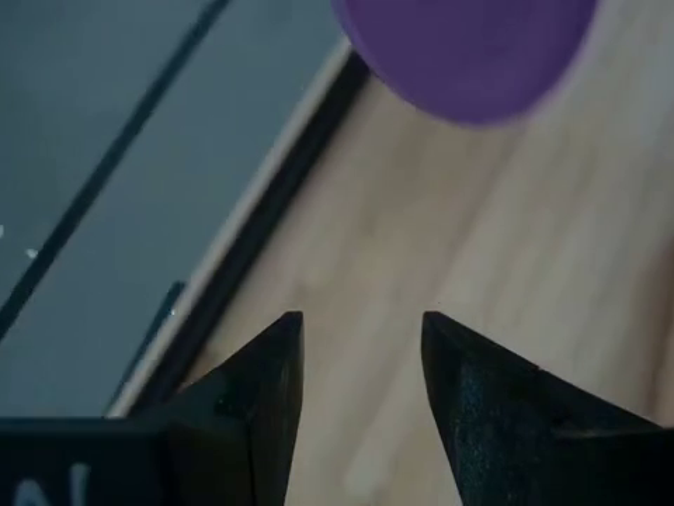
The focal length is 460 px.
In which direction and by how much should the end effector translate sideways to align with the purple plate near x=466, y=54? Right: 6.2 centimeters.
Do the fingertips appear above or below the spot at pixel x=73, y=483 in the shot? Above.
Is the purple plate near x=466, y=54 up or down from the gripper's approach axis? Up.
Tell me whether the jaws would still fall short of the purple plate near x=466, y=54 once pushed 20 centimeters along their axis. No.
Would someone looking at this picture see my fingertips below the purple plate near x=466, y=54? Yes.
